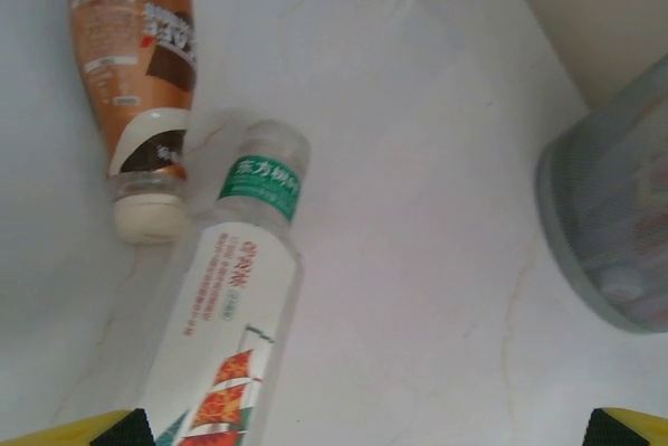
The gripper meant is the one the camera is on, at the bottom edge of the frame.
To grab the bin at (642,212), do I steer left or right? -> right
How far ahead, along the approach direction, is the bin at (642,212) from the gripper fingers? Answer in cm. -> 22.9
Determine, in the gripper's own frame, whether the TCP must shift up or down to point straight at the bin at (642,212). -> down
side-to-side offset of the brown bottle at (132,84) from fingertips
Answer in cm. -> left 10.9
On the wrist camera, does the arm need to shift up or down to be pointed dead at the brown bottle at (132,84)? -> up
